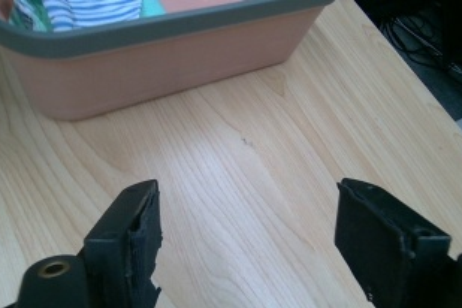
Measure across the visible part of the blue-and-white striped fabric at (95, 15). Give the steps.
True size ≈ 6.7 cm
Edge pixels: (50, 15), (139, 15)
Size in pixels = 139 − 50 = 89 px
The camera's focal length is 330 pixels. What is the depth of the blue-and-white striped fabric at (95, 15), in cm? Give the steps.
Depth = focal length × true size / size in pixels = 330 × 6.7 / 89 = 24.8 cm
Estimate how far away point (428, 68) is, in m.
1.52
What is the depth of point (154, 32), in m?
0.20
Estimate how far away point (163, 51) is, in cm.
21.9
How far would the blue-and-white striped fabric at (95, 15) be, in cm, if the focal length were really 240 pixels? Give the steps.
Depth = focal length × true size / size in pixels = 240 × 6.7 / 89 = 18.1 cm
